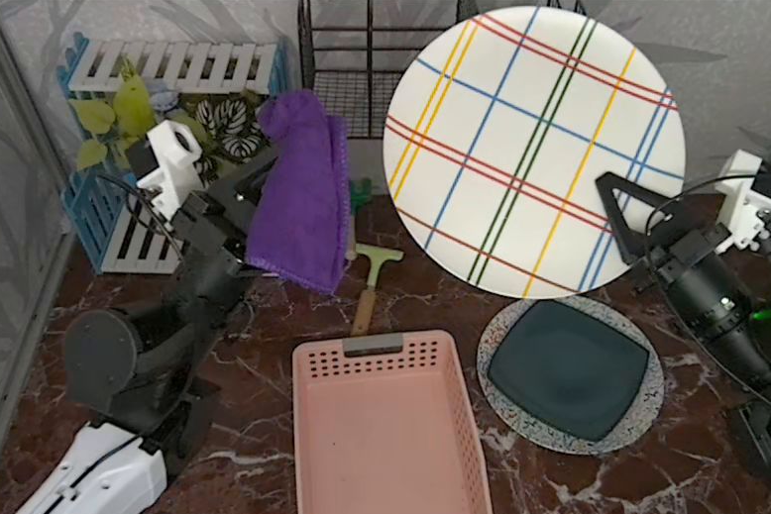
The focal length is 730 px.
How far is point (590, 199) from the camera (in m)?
0.618
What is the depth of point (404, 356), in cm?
97.7
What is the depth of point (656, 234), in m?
0.580
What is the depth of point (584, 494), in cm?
90.3
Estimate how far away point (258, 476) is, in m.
0.915
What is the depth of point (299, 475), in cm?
83.0
